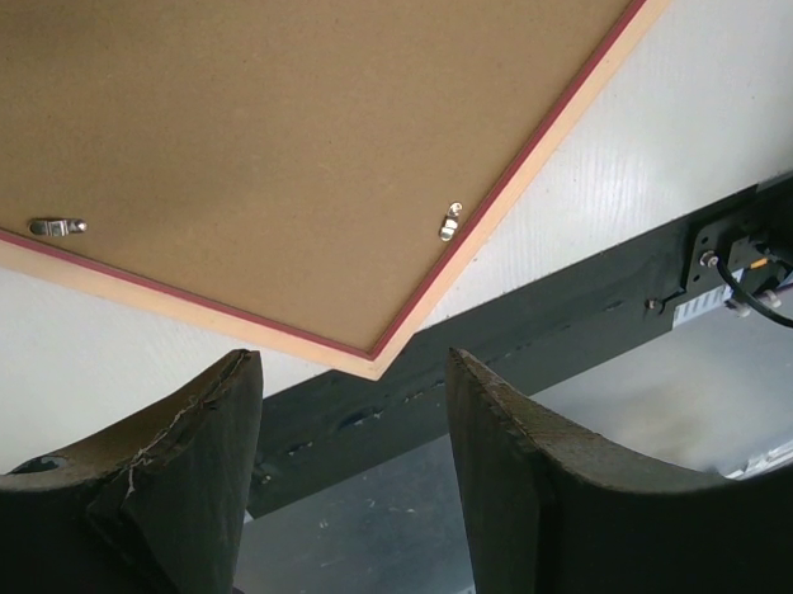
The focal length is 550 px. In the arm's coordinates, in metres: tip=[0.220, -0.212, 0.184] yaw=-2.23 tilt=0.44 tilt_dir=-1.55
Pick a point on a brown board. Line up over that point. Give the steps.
Brown board: at (259, 127)
Where the gripper would land: (238, 158)
Gap right in the picture ≈ 0.013 m
Gap up in the picture ≈ 0.015 m
Picture right, in the arm's axes = (cos(yaw), sin(yaw)) = (cos(-2.23), sin(-2.23)) = (-0.612, -0.790)
Picture up, in the arm's axes = (-sin(yaw), cos(yaw)) = (0.790, -0.612)
Move = gap right · picture right + gap up · picture up = 0.013 · (-0.612, -0.790) + 0.015 · (0.790, -0.612) = (0.004, -0.019) m
Target = tip + move = (0.220, -0.212) + (0.004, -0.019) = (0.224, -0.231) m
Length of the move = √(0.004² + (-0.019)²) = 0.019 m
Lined up to begin with (within 0.02 m)? 0.019 < 0.02, so yes
